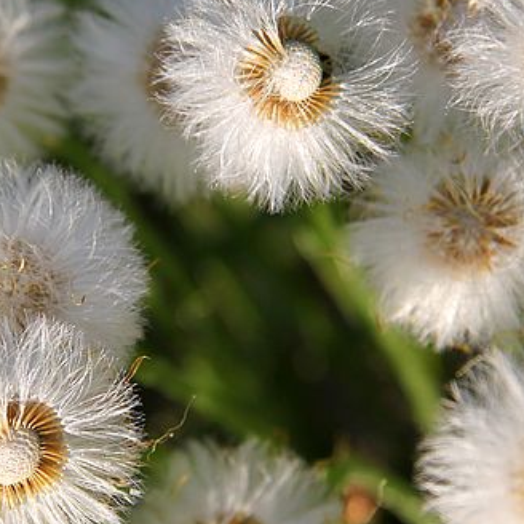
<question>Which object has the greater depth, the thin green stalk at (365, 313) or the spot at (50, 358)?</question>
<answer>The thin green stalk at (365, 313).</answer>
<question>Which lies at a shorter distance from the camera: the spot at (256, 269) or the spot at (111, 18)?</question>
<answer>The spot at (111, 18).</answer>
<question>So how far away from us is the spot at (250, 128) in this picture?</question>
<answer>Approx. 23.2 cm.</answer>
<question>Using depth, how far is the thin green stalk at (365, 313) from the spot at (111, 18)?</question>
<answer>Approx. 5.9 cm.</answer>
